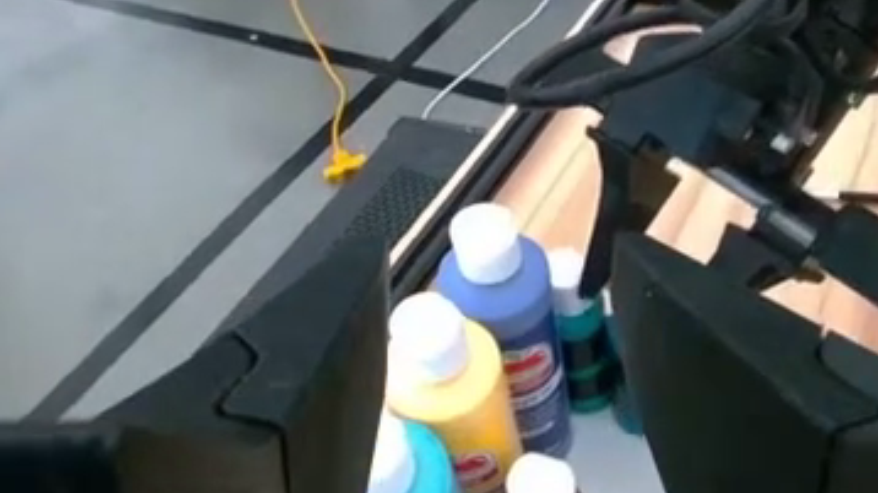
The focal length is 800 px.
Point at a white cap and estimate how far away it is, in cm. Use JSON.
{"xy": [484, 231], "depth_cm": 32.4}
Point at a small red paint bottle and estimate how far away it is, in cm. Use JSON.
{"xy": [543, 489], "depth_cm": 30.5}
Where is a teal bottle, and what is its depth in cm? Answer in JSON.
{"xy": [403, 481], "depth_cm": 26.2}
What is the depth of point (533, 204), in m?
0.570
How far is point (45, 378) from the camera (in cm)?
163.2
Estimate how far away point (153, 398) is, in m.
0.064
